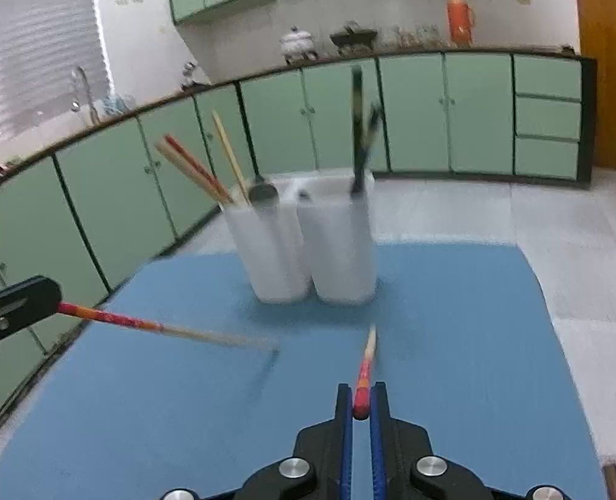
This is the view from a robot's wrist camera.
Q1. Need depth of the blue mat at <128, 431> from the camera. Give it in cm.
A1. 29.4

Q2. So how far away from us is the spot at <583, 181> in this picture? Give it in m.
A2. 1.666

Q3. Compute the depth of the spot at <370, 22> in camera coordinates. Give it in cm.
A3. 224.4

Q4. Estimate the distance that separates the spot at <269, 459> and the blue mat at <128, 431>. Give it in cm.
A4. 15.1

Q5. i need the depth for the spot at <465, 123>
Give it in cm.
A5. 185.6

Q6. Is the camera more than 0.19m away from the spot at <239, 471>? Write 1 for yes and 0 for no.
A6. 1

